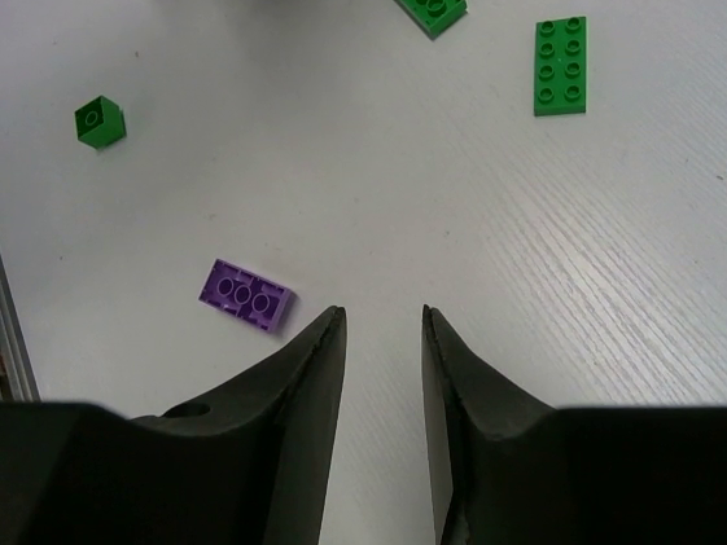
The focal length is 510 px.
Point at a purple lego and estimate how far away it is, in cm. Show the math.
Location: (239, 293)
Edges: (235, 317), (254, 276)
Size in pixels = sqrt((254 - 235)^2 + (317 - 276)^2) = 45 px
Physical size: about 3.0 cm
Depth = focal length * physical size / size in pixels = 510 * 3.0 / 45 = 34.0 cm
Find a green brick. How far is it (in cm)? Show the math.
Location: (561, 38)
Edges: (535, 66), (585, 66)
Size in pixels = 585 - 535 = 50 px
Physical size: about 3.0 cm
Depth = focal length * physical size / size in pixels = 510 * 3.0 / 50 = 30.6 cm
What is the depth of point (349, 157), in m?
0.364
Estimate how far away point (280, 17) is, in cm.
41.8
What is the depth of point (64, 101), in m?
0.485
